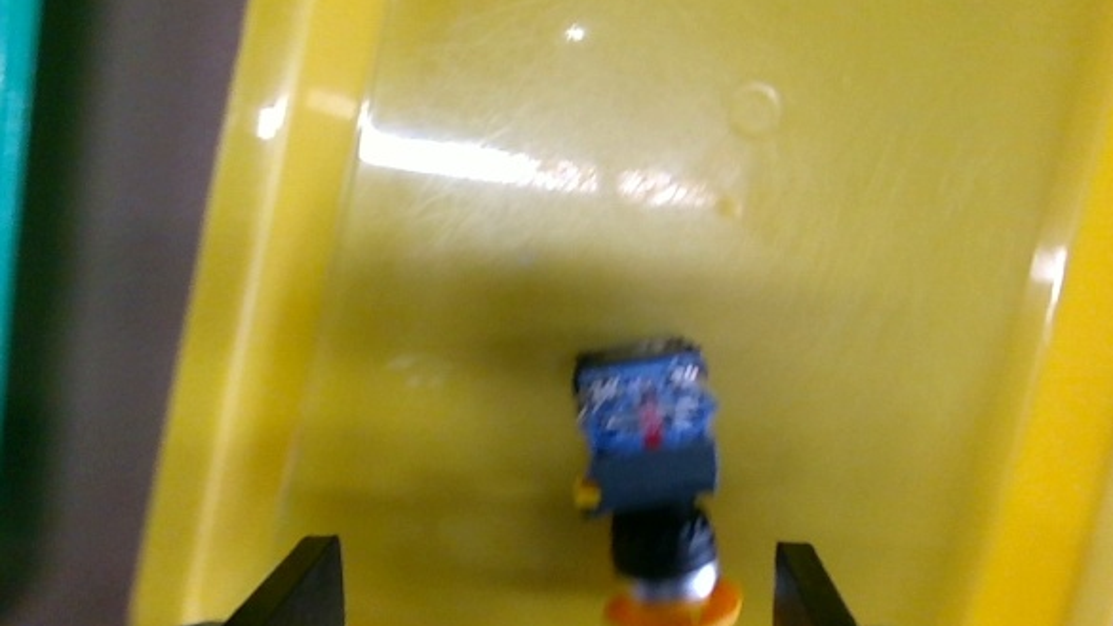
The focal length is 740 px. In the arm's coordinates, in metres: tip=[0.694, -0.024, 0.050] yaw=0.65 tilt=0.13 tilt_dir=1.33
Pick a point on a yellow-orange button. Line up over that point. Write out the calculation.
Yellow-orange button: at (649, 469)
Where the gripper would land: (557, 486)
Gap right in the picture ≈ 0.024 m
Gap up in the picture ≈ 0.012 m
Picture right, in the arm's axes = (cos(yaw), sin(yaw)) = (cos(0.65), sin(0.65)) = (0.796, 0.605)
Picture up, in the arm's axes = (-sin(yaw), cos(yaw)) = (-0.605, 0.796)
Move = gap right · picture right + gap up · picture up = 0.024 · (0.796, 0.605) + 0.012 · (-0.605, 0.796) = (0.012, 0.024) m
Goal = tip + move = (0.694, -0.024) + (0.012, 0.024) = (0.706, 0.000) m
Distance to move = √(0.012² + 0.024²) = 0.027 m
Lined up before moving (within 0.02 m)? 0.027 ≥ 0.02, so no
